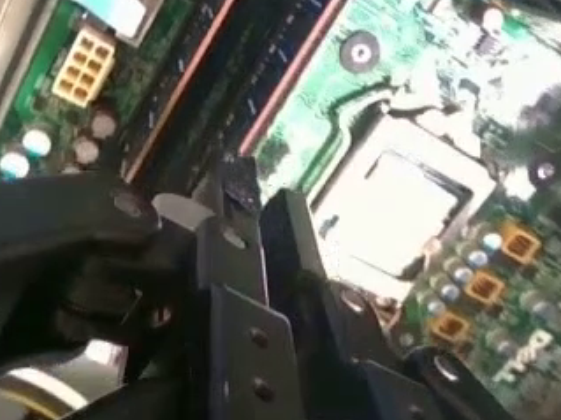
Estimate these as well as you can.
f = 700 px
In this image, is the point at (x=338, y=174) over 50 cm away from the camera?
Nope
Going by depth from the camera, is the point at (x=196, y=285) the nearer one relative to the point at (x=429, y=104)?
Yep
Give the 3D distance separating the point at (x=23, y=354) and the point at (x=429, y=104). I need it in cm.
15.4 cm
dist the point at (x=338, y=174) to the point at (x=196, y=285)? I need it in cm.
12.0 cm
